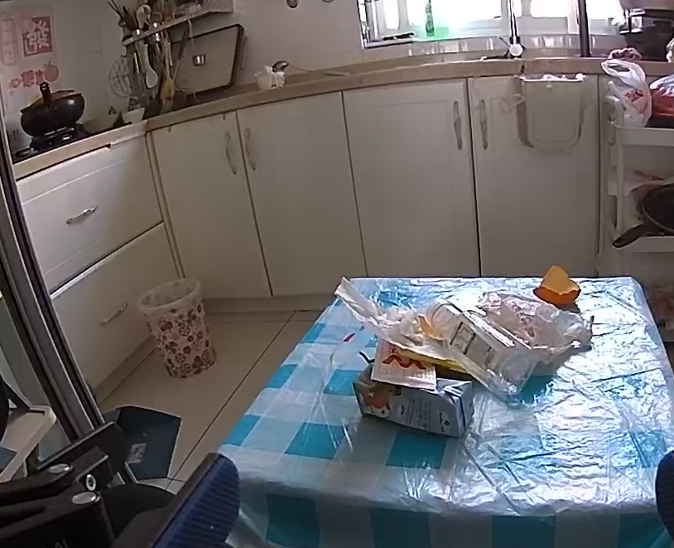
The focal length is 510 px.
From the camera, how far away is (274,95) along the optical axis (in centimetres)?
154.0

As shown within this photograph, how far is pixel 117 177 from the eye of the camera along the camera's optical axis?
1594 mm

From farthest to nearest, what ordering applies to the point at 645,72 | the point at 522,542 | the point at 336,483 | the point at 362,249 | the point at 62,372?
the point at 362,249, the point at 645,72, the point at 62,372, the point at 336,483, the point at 522,542

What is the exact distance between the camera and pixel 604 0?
1.559 m

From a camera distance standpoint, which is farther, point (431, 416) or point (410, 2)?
point (410, 2)

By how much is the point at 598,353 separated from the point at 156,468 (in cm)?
107.5

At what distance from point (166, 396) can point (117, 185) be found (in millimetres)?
705

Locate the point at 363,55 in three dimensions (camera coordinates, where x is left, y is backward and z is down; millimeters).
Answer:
(-74, -1913, -874)

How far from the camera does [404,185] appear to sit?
1.521 meters

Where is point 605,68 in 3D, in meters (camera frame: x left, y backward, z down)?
(-0.653, -1.096, -0.545)

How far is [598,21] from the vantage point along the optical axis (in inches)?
61.76

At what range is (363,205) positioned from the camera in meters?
1.590

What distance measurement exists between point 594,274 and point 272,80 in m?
1.336

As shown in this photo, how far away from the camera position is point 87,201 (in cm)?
146.5

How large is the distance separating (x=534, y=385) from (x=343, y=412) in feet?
0.732

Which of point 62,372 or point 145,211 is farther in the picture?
point 145,211

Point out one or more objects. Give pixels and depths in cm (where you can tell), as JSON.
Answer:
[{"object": "blue-and-white drink carton", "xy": [416, 405], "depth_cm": 50.6}, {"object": "clear plastic bottle", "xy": [485, 347]}, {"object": "blue-checked plastic tablecloth", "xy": [531, 474], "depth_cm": 41.6}]

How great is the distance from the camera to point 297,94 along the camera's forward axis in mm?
1518
